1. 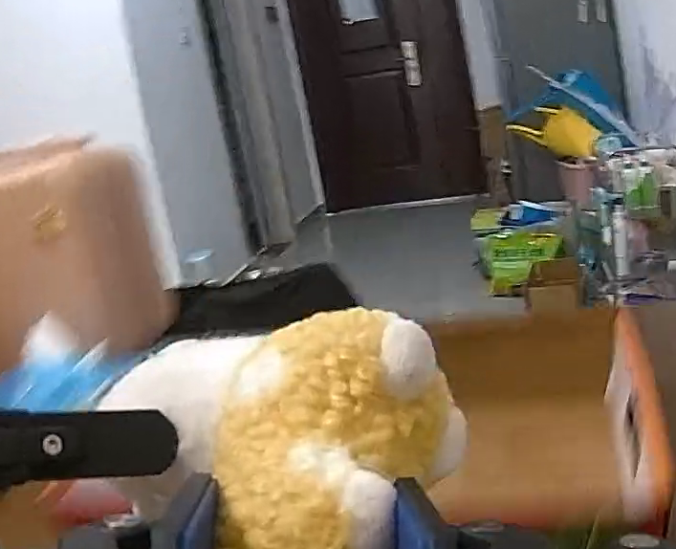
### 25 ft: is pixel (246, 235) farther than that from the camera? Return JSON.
{"result": false}

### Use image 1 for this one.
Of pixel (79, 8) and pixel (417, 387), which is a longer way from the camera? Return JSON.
{"result": "pixel (79, 8)"}

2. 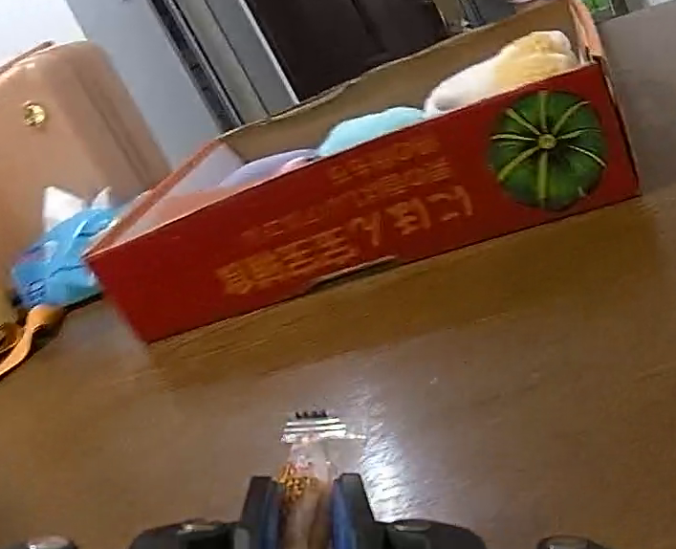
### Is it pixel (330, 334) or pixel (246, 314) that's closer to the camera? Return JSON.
{"result": "pixel (330, 334)"}

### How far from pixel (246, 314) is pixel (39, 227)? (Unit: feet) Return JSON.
{"result_ft": 1.4}

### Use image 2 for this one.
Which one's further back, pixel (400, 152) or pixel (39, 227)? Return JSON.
{"result": "pixel (39, 227)"}

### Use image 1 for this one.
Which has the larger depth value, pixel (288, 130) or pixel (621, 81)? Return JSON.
{"result": "pixel (288, 130)"}

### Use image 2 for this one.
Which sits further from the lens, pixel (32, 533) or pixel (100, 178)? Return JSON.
{"result": "pixel (100, 178)"}

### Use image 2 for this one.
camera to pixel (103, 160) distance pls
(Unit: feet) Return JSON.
{"result_ft": 2.3}

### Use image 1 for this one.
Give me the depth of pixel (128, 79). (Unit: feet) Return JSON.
{"result_ft": 9.2}

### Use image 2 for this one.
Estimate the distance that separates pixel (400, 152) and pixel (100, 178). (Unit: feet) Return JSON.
{"result_ft": 1.5}

